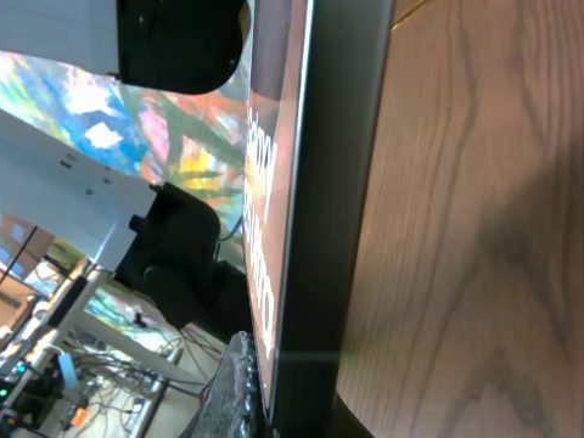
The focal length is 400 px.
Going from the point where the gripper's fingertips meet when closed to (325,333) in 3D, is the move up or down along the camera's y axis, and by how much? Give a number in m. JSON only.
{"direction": "up", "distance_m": 0.018}

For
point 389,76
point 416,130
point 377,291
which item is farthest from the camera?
point 389,76

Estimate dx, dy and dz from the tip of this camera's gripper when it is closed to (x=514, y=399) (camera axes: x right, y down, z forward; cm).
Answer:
(11.9, 5.6, 11.1)

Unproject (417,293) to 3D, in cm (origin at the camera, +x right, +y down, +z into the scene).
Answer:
(9.0, 5.4, 29.3)

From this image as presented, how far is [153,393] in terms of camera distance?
2.377 metres

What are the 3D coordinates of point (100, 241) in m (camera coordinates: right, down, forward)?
(-0.137, 0.016, 0.271)

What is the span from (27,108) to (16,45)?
1243 millimetres

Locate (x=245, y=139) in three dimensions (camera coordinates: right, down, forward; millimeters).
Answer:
(-124, -207, 1020)

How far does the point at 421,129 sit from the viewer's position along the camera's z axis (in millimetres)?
423

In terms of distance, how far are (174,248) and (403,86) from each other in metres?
0.373

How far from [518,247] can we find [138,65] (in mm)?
247

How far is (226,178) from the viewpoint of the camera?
1.165 m

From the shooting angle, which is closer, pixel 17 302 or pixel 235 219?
pixel 235 219

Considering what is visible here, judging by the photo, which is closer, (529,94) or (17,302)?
(529,94)

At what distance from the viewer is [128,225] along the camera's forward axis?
0.914 ft

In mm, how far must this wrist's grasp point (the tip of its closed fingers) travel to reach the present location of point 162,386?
2661

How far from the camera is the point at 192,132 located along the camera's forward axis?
1.064 metres

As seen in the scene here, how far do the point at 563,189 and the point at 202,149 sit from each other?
0.960 meters

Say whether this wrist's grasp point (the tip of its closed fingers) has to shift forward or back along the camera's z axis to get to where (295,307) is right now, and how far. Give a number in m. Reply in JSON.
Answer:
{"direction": "back", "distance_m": 0.040}

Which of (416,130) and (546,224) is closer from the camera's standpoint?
(546,224)

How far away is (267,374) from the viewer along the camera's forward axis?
2.43 inches

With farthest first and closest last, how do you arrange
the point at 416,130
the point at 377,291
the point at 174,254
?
1. the point at 416,130
2. the point at 377,291
3. the point at 174,254

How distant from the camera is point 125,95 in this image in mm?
1035

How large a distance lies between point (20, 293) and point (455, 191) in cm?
364.7

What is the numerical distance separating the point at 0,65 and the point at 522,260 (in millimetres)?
1383

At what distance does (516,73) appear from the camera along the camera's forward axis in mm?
365

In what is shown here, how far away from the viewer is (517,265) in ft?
0.820
